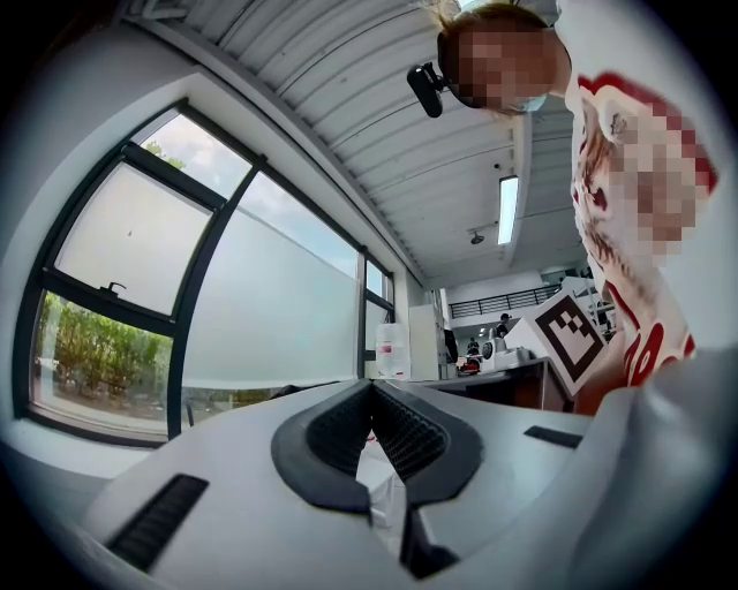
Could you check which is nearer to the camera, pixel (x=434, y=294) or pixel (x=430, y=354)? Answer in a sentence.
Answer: In the comparison between pixel (x=434, y=294) and pixel (x=430, y=354), the closer to the camera is pixel (x=430, y=354).
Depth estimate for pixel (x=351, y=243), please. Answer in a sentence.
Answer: The camera depth at pixel (x=351, y=243) is 7.7 ft.
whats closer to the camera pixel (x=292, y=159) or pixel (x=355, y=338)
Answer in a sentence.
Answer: Out of pixel (x=292, y=159) and pixel (x=355, y=338), closest to the camera is pixel (x=292, y=159).
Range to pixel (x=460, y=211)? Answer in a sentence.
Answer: From the viewpoint of this photo, pixel (x=460, y=211) is 7.3 ft away.
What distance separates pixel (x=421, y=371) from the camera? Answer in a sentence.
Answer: Pixel (x=421, y=371) appears at a camera distance of 7.8 ft.
